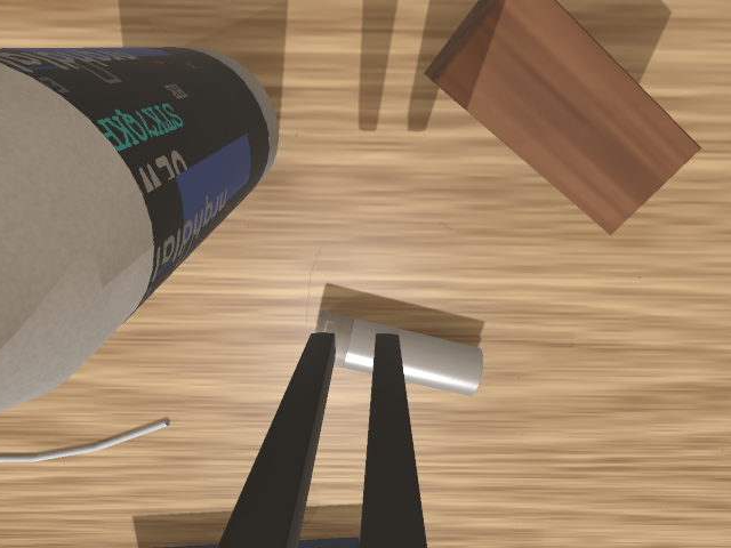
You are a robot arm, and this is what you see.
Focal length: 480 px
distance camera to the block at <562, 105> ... 12 centimetres
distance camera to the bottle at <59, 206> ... 6 centimetres
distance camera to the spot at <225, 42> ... 16 centimetres
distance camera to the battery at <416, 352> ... 19 centimetres
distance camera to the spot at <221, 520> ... 27 centimetres
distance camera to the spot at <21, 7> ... 16 centimetres
